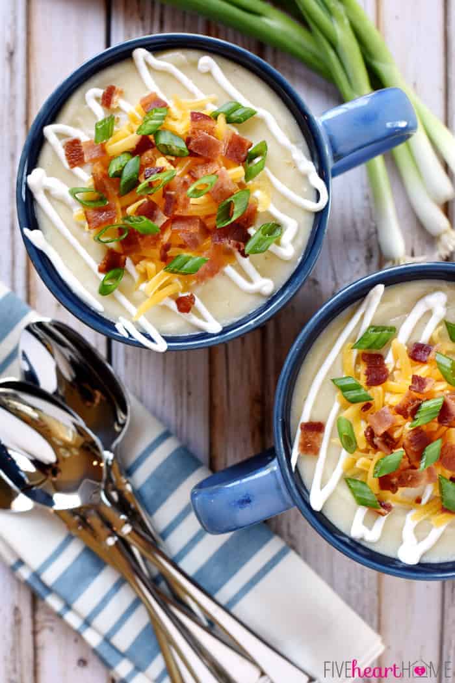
distance from camera to the creamy potato soup at (175,194) (cm) ... 43.1
front-most of the green onion garnish at (234,112), pixel (2,520) ... green onion garnish at (234,112)
the blue ceramic mug at (319,134) depth (from camera) (cm) ... 43.8
the mug handle at (242,494) depth (from camera) (cm) ... 43.6
depth of pixel (145,183) (cm) ... 42.2
range the green onion garnish at (234,112) to the blue ceramic mug at (319,134) (cm) ... 3.4
